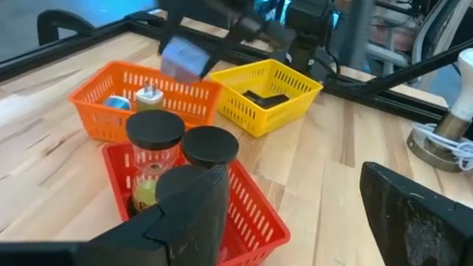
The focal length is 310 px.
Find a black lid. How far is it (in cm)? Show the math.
Location: (155, 126)
Opposite edges: (126, 130), (183, 130)
Apparent span = 183 − 126 = 57 px
True span ≈ 4.3 cm
Distance = focal length × true span ÷ apparent span = 310 × 4.3 ÷ 57 = 23.4 cm
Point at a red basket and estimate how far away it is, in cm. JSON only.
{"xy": [256, 229], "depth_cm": 27.7}
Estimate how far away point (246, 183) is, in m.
0.290
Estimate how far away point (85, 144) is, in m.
0.355
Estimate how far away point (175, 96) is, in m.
0.436
